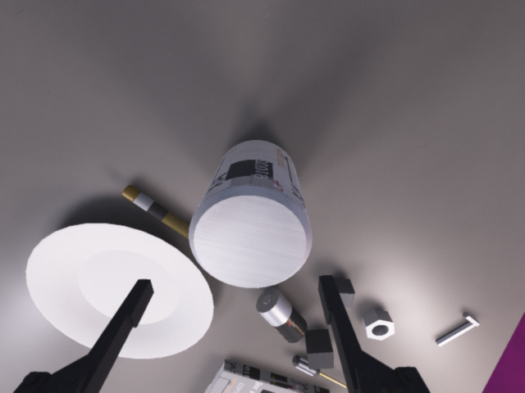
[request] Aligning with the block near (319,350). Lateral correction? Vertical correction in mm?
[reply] 83 mm to the right, then 202 mm down
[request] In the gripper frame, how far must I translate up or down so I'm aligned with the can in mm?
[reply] 31 mm up
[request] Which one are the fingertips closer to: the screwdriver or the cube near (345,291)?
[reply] The cube
